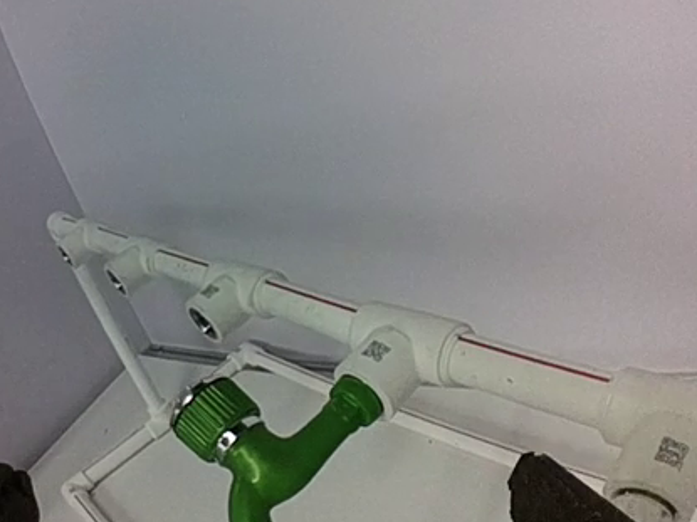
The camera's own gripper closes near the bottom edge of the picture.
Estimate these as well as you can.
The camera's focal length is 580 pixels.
Compared with the fingertips, the faucet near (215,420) sits off to the side by 26 mm to the left.
The forward distance from the fingertips along the tool axis to the faucet is 125 mm.
